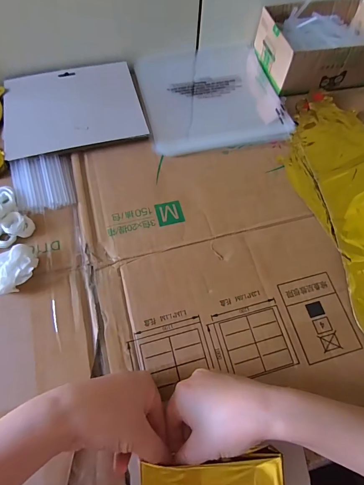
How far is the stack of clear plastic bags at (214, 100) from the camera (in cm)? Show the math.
Opposite edges: (145, 109), (274, 90)
True size ≈ 21.3 cm
Apparent size = √((274 − 145)² + (109 − 90)²) = 130 px
Focal length ≈ 290 px
Depth = focal length × true size / apparent size = 290 × 21.3 / 130 = 47.5 cm
